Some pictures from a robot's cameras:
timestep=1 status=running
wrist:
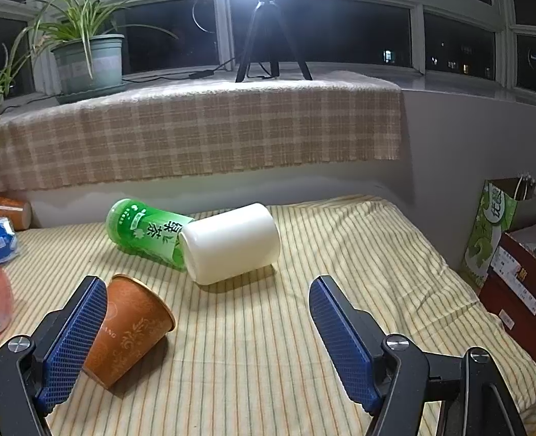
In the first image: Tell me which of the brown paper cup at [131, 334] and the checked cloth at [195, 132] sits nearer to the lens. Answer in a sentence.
In the comparison between the brown paper cup at [131, 334] and the checked cloth at [195, 132], the closer to the camera is the brown paper cup.

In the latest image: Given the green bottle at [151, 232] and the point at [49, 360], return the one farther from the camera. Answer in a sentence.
As for the green bottle at [151, 232] and the point at [49, 360], the farther away is the green bottle at [151, 232].

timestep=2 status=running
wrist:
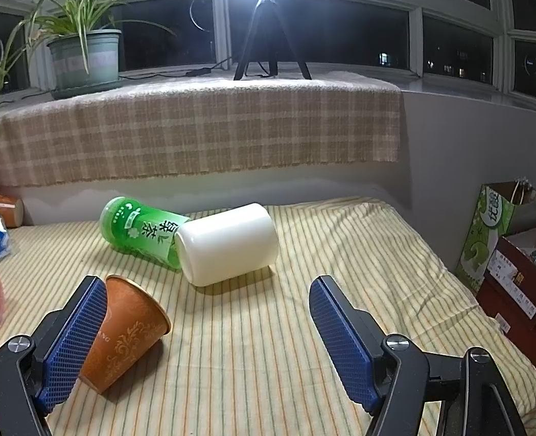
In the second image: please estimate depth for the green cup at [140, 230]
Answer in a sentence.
From the lens, the green cup at [140, 230] is about 0.342m away.

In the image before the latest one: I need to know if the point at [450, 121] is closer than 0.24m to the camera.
no

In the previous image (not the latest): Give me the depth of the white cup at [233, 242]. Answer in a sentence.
From where the picture was taken, the white cup at [233, 242] is about 0.321m away.

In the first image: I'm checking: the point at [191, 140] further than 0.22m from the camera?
yes

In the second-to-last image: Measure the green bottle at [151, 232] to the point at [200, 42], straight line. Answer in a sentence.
Measured point to point, the green bottle at [151, 232] and the point at [200, 42] are 0.973m apart.

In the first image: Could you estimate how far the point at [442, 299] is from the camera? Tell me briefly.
The point at [442, 299] lies at roughly 0.304m from the camera.

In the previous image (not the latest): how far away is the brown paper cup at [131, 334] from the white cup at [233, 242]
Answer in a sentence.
The estimated distance from the brown paper cup at [131, 334] to the white cup at [233, 242] is 0.142m.

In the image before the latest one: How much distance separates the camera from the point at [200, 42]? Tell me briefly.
Measured from the camera, the point at [200, 42] is 1.039m away.

